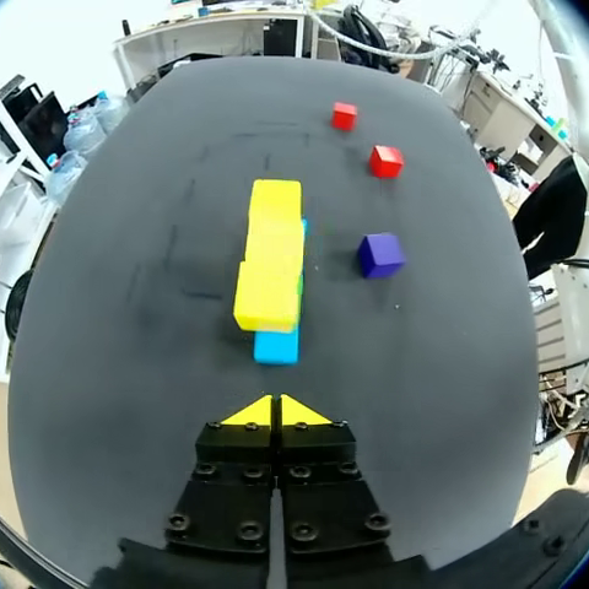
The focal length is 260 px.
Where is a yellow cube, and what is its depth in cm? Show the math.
Location: (268, 291)
Opposite edges: (236, 295), (298, 300)
Size in pixels = √((298 - 236)² + (300 - 295)²) = 62 px
Real size ≈ 3.2 cm
Distance = focal length × real size / size in pixels = 260 × 3.2 / 62 = 13.4 cm
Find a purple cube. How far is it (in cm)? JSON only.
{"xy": [382, 258], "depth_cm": 20.4}
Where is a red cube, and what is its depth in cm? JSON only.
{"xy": [388, 162], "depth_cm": 24.9}
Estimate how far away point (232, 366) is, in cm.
20.5
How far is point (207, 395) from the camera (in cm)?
19.6
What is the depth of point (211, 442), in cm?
7.1
